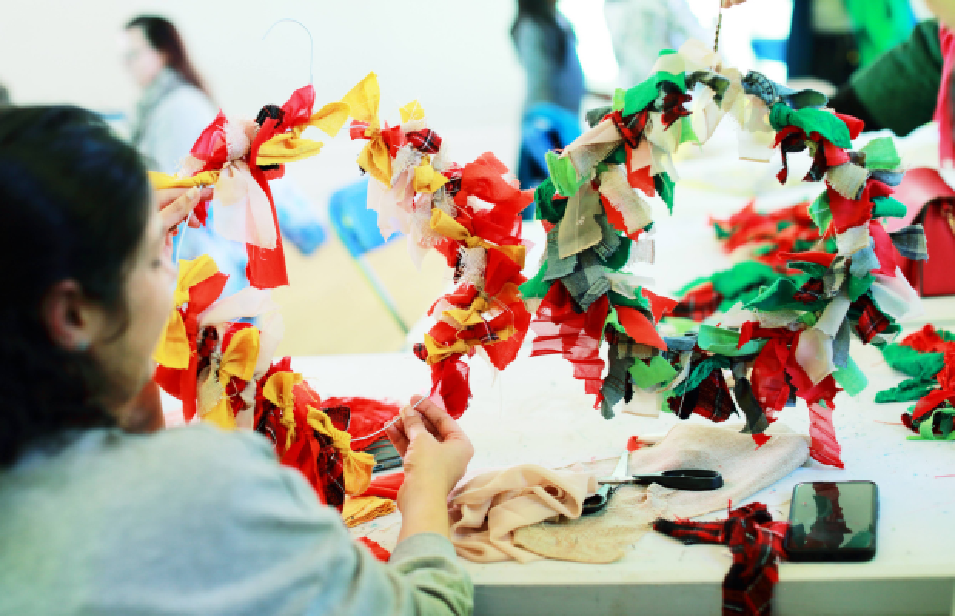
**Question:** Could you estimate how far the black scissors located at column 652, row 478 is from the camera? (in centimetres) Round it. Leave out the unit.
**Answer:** 164

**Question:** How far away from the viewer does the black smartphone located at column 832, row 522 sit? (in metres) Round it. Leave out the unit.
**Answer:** 1.49

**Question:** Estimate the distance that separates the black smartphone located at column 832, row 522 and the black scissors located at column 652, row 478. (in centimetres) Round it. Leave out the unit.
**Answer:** 25

